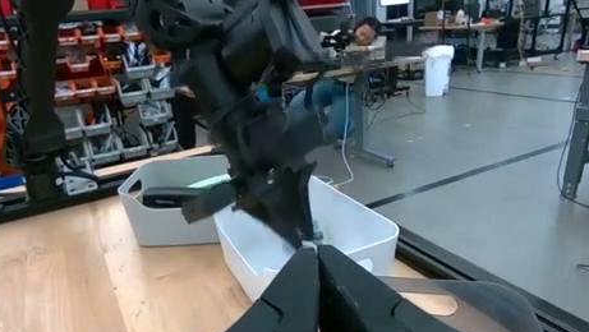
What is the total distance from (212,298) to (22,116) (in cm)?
42.0

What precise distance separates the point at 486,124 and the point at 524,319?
3.99 m

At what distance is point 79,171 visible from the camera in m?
0.74

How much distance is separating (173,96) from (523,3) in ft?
16.87

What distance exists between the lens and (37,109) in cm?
59.7

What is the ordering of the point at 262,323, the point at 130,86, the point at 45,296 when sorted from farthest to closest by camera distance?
1. the point at 130,86
2. the point at 45,296
3. the point at 262,323

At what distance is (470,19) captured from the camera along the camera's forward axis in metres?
5.55

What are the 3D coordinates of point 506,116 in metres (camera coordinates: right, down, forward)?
(2.014, -0.462, 4.076)

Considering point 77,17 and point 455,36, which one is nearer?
point 77,17

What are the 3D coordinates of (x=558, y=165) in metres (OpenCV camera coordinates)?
(1.782, 0.000, 2.880)

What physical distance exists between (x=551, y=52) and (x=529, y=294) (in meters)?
5.21

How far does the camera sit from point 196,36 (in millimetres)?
367

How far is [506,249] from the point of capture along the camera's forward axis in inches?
77.32

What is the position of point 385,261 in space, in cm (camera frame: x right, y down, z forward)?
(8.1, 8.6, 37.2)

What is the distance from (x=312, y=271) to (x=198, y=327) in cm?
34.4

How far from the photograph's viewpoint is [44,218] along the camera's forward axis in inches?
25.60

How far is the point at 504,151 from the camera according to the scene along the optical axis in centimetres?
319.7

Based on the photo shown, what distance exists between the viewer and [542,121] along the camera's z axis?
3812 millimetres

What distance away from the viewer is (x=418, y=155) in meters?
3.27

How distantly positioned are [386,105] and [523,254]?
3093mm

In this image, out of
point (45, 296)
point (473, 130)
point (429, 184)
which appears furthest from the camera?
point (473, 130)

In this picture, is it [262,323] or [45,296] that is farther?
[45,296]

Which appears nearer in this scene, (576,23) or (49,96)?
(49,96)
